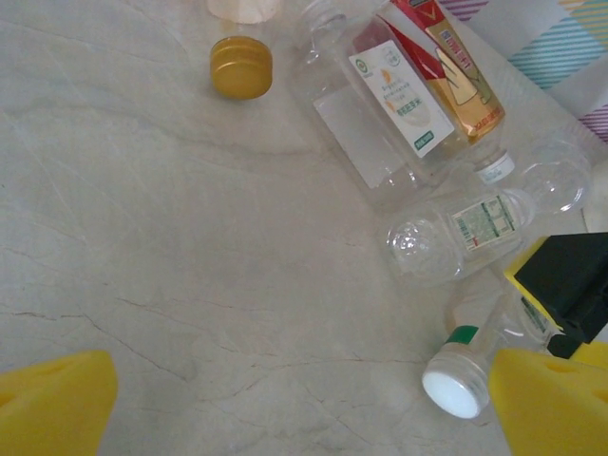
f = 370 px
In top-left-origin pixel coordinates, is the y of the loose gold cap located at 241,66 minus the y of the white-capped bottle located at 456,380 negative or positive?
negative

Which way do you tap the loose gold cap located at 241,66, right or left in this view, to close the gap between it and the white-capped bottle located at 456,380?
right

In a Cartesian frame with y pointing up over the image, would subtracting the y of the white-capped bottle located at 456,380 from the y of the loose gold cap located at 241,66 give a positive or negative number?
positive

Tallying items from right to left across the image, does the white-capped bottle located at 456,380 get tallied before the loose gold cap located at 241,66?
yes

